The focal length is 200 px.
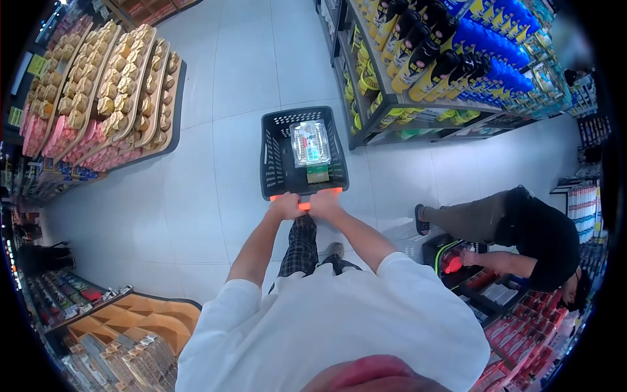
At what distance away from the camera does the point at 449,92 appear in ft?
1.966

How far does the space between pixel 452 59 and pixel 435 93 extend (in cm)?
21.8

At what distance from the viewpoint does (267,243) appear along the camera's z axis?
47.5cm

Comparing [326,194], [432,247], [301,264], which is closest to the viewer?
[326,194]

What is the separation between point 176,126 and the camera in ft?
4.738

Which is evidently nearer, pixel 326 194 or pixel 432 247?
pixel 326 194

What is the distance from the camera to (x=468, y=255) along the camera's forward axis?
0.752 metres

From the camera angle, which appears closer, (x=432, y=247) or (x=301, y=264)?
(x=301, y=264)

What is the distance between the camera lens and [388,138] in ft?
4.444

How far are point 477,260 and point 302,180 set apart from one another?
1.198m

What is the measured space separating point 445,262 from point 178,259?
2215 millimetres

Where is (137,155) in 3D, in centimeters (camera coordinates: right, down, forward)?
(-156.6, -26.8, 135.3)

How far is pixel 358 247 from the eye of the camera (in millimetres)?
455

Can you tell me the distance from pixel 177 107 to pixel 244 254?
170.6cm

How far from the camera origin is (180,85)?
148.4 centimetres

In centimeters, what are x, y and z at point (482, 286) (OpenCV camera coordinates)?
(140.0, 81.8, 99.2)

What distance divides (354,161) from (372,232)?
3.524 ft

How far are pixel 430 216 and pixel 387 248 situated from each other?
1241mm

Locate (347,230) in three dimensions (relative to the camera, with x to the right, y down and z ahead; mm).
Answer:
(102, 119, 508)

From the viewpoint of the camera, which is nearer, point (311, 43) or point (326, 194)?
point (326, 194)

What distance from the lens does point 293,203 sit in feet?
2.063

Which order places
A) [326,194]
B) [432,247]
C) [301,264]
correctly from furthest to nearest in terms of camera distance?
1. [432,247]
2. [301,264]
3. [326,194]

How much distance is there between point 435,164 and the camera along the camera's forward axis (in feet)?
4.747
